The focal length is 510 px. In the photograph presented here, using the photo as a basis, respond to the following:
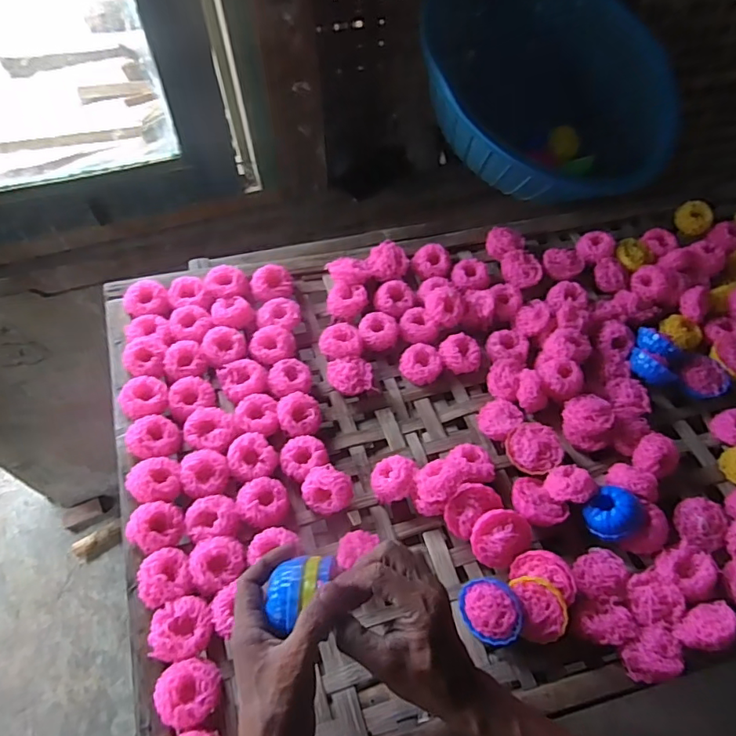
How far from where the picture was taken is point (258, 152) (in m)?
0.876

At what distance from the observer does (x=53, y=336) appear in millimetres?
971

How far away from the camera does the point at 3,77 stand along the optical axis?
141.8 centimetres

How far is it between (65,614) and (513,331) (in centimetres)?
132.3

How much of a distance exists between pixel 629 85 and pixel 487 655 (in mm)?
873

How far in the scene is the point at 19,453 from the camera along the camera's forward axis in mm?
1162

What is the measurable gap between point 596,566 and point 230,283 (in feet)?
1.790

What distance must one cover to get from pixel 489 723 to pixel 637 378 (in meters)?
0.434

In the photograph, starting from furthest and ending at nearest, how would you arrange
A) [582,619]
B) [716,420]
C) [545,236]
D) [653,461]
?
[545,236]
[716,420]
[653,461]
[582,619]

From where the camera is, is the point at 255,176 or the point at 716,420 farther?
the point at 255,176

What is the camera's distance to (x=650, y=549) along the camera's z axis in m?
0.493

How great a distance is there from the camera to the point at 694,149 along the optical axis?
112.3 centimetres

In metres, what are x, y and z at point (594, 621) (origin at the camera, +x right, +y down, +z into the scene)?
(0.209, 0.235, 0.444)

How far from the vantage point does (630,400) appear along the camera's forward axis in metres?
0.592

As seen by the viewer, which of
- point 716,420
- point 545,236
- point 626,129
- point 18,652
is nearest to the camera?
point 716,420

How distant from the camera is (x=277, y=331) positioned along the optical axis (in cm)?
63.5

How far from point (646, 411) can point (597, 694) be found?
0.310m

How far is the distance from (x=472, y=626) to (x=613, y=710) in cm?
98.8

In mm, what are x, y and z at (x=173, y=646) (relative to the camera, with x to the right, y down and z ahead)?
(-173, 250, 438)

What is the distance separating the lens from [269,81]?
2.624ft

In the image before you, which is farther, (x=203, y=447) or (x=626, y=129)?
(x=626, y=129)

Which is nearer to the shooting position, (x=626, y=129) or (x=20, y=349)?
(x=626, y=129)

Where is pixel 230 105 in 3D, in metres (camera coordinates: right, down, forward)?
(-0.219, -0.415, 0.852)
